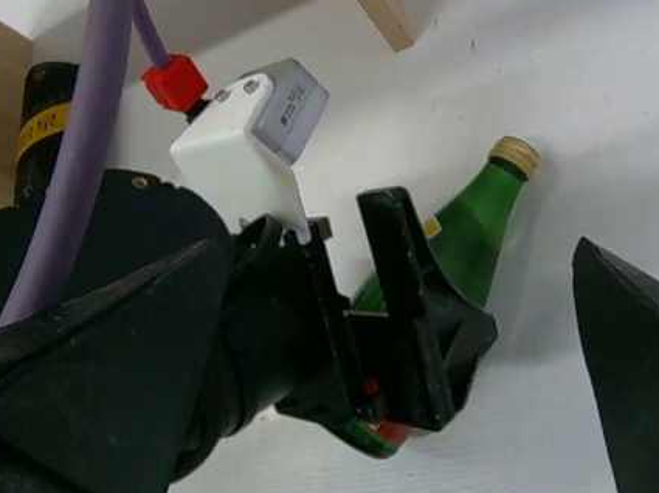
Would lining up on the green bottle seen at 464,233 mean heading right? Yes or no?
yes
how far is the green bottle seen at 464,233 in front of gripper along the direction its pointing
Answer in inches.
Around 4.5 in forward.
